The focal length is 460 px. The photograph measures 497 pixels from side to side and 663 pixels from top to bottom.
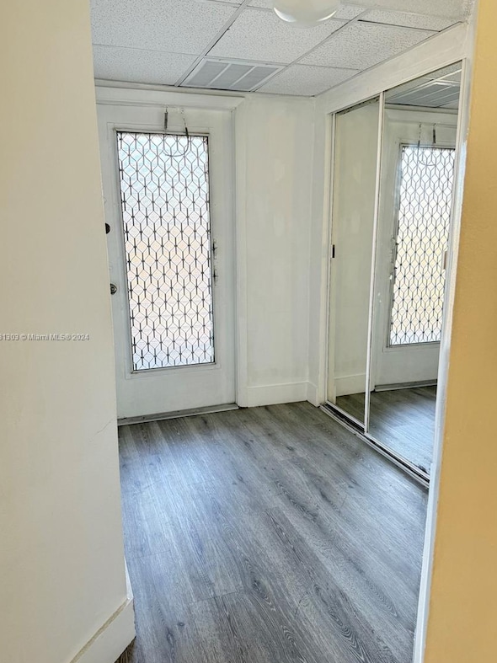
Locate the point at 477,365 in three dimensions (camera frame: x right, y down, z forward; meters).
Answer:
(0.21, 0.03, 0.42)

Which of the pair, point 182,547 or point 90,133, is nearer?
point 90,133

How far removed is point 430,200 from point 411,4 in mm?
1436

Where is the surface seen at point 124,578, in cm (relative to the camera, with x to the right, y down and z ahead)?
(-44, 87, 162)

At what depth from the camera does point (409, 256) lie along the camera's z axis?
3.32m

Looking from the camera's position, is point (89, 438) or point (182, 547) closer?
point (89, 438)

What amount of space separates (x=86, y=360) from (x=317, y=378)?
9.12 feet

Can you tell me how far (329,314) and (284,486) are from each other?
155 centimetres

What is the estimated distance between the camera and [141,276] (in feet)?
11.5

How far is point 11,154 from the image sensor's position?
1.13 metres

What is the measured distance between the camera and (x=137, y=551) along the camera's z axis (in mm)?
2199

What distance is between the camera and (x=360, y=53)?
262cm

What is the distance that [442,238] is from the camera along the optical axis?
324 cm

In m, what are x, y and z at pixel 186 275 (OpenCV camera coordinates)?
(-0.48, -0.43, 3.63)

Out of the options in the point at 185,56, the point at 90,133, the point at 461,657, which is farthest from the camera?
the point at 185,56

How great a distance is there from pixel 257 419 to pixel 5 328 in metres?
2.71

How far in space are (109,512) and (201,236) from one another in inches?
98.0

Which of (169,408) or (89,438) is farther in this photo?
(169,408)

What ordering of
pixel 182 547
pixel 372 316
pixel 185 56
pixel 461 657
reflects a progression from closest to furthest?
pixel 461 657
pixel 182 547
pixel 185 56
pixel 372 316

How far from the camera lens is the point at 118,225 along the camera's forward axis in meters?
3.39

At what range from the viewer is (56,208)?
1.25 m

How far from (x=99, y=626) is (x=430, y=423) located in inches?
98.7

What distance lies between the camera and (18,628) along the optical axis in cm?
124
